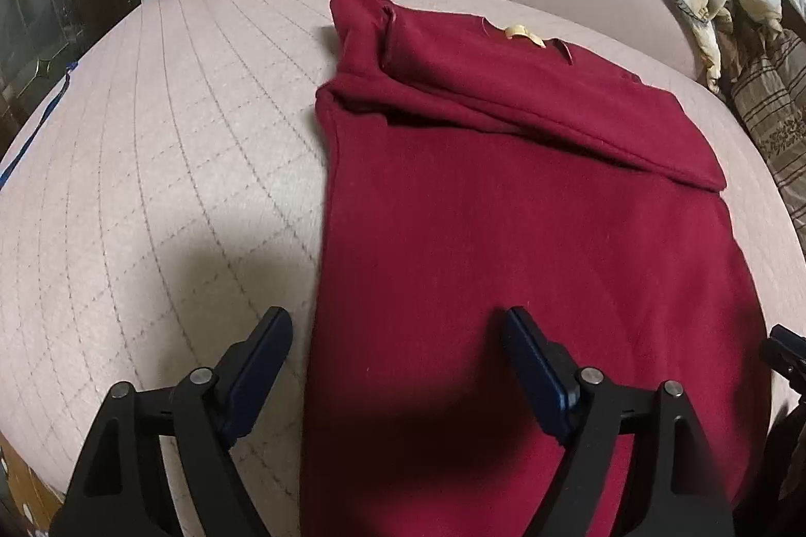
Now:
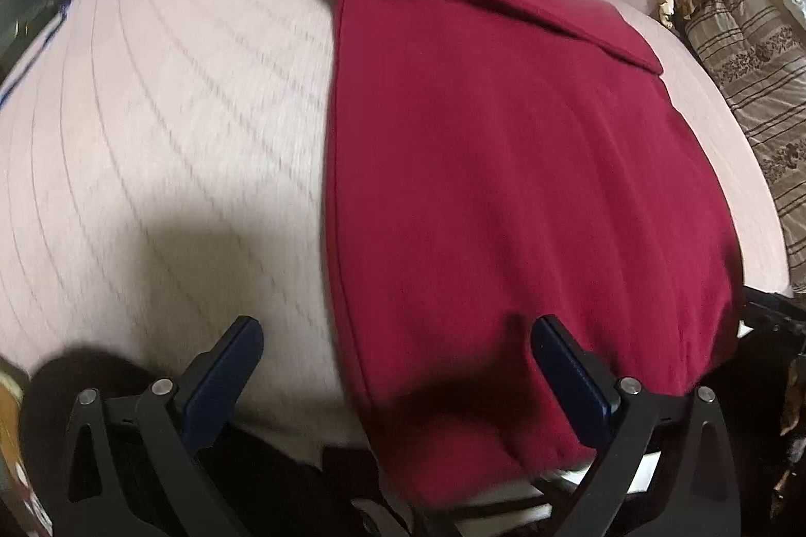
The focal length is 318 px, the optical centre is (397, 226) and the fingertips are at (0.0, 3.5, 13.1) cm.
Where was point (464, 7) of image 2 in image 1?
[507, 141]
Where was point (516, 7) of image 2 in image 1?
[576, 142]
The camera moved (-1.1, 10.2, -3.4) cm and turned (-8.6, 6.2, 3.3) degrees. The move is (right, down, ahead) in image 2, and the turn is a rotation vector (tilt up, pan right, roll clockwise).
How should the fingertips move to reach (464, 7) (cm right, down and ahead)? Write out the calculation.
In image 1: (507, 141)
Lens distortion: too large to triangulate
Depth by eye ~ 21.1 cm
Right of the camera ~ 5.4 cm
Down from the camera ~ -17.9 cm
From the fingertips = (right, down, depth) - fingertips = (5.4, -17.9, 21.1) - (0.0, 3.5, 13.1) = (5.4, -21.4, 8.0) cm
If I closed now, would that point be between the fingertips? no
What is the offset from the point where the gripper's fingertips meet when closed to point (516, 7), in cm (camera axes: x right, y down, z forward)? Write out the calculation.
In image 1: (576, 142)
Lens distortion: too large to triangulate
Depth by eye ~ 21.4 cm
Right of the camera ~ 10.3 cm
Down from the camera ~ -19.0 cm
From the fingertips = (right, down, depth) - fingertips = (10.3, -19.0, 21.4) - (0.0, 3.5, 13.1) = (10.3, -22.5, 8.3) cm
If I closed now, would that point be between the fingertips? no
